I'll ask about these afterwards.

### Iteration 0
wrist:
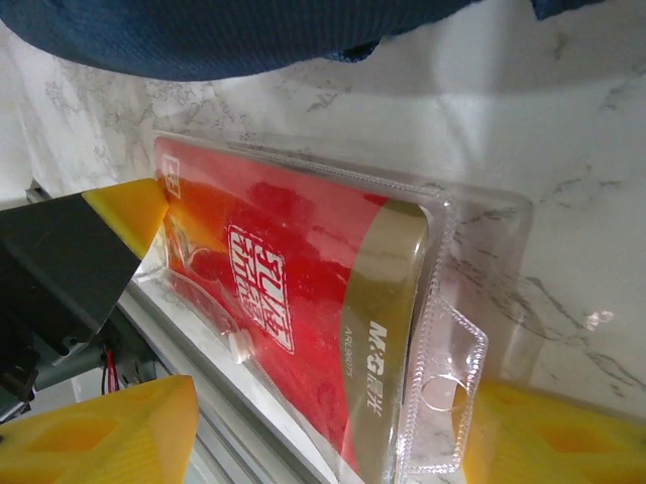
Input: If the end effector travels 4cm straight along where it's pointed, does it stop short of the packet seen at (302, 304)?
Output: No.

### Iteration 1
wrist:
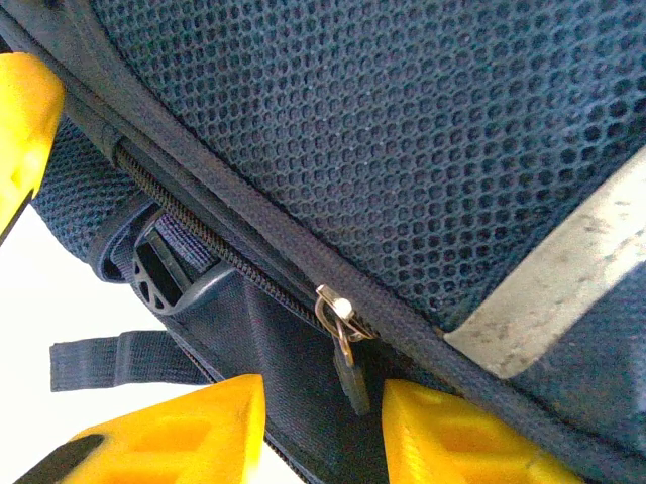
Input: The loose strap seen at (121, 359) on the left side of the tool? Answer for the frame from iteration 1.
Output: Yes.
